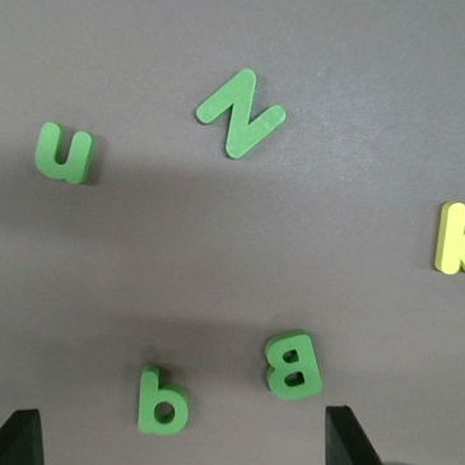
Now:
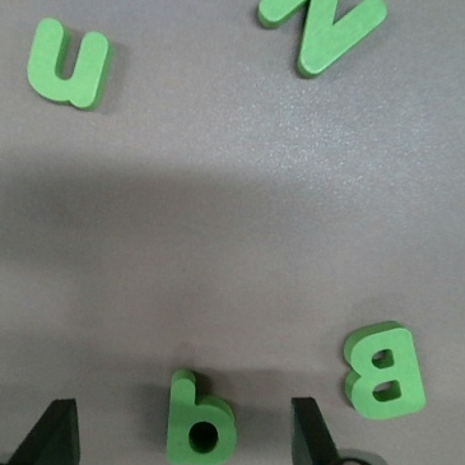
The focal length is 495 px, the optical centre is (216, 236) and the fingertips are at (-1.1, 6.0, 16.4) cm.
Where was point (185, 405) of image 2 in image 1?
[151, 389]
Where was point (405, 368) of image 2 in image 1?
[307, 363]
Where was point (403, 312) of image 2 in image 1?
[305, 323]
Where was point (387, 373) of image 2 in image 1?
[294, 367]
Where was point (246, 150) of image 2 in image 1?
[191, 209]
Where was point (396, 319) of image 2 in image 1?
[301, 327]
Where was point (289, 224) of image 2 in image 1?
[224, 261]
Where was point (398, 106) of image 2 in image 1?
[298, 178]
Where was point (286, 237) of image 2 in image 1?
[221, 270]
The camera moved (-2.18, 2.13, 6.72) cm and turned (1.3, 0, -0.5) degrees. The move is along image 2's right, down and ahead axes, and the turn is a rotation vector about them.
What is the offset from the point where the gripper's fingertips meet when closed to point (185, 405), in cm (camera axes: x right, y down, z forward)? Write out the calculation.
In image 1: (151, 389)
Lens distortion: small
Without the rotation = (151, 389) rotated by (-1.3, 0, 0.5) degrees = (149, 401)
Shift in x = 149 − 185 = -36 px
Pixels from centre = 149 − 216 = -67 px
Depth = (focal length × move right − pixels from centre × move ahead) / shift = (495 × (-2.18) − (-67) × 6.72) / (-36) = (-1079.1 − (-450.24)) / (-36) = -628.86 / (-36) = 17.5 cm
Right of the camera = (x − centre x) × depth / focal length = (185 − 216) × 17.5 / 495 = -1.1 cm
Down from the camera = (y − centre y) × depth / focal length = (405 − 236) × 17.5 / 495 = 6.0 cm
Offset = (right, down, depth) − fingertips = (-1.1, 6.0, 17.5) − (-1.1, 6.0, 16.4) = (0.0, 0.0, 1.1) cm
Between the fingers? maybe
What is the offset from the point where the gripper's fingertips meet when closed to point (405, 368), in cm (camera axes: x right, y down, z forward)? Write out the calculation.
In image 1: (307, 363)
Lens distortion: small
Without the rotation = (307, 363) rotated by (-1.3, 0, 0.5) degrees = (306, 376)
Shift in x = 306 − 405 = -99 px
Pixels from centre = 306 − 216 = 90 px
Depth = (focal length × move right − pixels from centre × move ahead) / shift = (495 × (-2.18) − 90 × 6.72) / (-99) = (-1079.1 − 604.8) / (-99) = -1683.9 / (-99) = 17.0 cm
Right of the camera = (x − centre x) × depth / focal length = (405 − 216) × 17.0 / 495 = 6.5 cm
Down from the camera = (y − centre y) × depth / focal length = (368 − 236) × 17.0 / 495 = 4.5 cm
Offset = (right, down, depth) − fingertips = (6.5, 4.5, 17.0) − (-1.1, 6.0, 16.4) = (7.6, -1.5, 0.6) cm
Between the fingers? no
